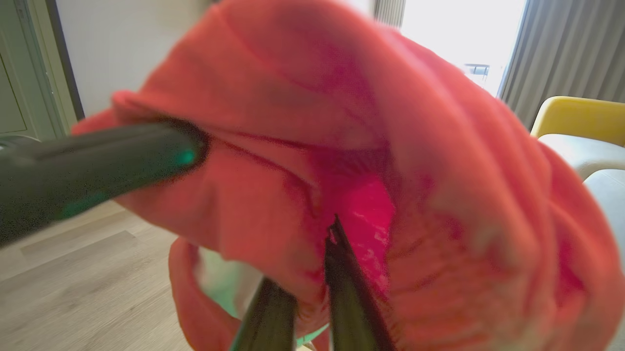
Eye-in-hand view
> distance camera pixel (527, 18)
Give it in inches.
96.5
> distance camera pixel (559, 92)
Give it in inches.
95.9
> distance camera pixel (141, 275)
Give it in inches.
30.3
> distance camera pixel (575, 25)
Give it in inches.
86.7
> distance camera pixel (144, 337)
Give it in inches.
22.9
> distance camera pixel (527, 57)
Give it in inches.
100.2
